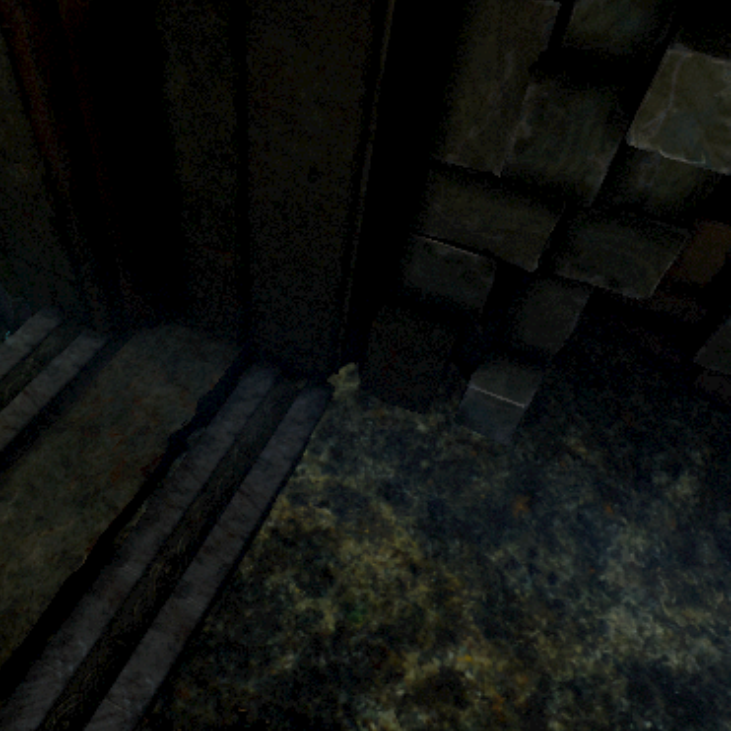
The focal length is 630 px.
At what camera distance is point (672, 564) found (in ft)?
10.3

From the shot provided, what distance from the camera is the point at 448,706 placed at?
2.50m

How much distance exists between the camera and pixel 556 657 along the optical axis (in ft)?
8.90

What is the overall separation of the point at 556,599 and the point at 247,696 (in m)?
1.45

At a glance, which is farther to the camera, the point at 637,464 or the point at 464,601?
the point at 637,464

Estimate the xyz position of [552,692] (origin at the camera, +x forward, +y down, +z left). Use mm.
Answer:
(2608, 1360, -764)

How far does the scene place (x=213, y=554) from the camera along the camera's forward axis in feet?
8.95

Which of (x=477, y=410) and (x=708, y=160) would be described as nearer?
(x=708, y=160)

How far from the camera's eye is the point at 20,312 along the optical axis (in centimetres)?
391

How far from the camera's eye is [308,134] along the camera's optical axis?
8.23ft

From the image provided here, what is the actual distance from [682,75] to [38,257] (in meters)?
3.01

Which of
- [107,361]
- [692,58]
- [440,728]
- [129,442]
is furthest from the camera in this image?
[107,361]

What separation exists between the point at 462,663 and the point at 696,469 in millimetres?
1666

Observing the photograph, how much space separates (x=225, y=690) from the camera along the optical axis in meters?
2.43

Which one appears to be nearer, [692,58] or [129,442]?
[692,58]

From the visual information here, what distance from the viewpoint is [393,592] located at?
2.82m

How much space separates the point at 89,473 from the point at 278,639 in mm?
1191

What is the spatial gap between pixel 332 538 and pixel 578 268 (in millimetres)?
1636

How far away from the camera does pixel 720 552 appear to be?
3.23 m

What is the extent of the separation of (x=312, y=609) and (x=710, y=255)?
7.65 feet

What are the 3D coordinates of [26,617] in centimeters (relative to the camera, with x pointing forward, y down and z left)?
(241, 104, 140)

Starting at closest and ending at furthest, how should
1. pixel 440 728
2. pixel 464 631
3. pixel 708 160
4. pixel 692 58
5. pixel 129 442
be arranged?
1. pixel 692 58
2. pixel 708 160
3. pixel 440 728
4. pixel 464 631
5. pixel 129 442

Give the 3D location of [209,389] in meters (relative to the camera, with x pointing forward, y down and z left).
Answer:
(3.33, 0.13, 0.85)
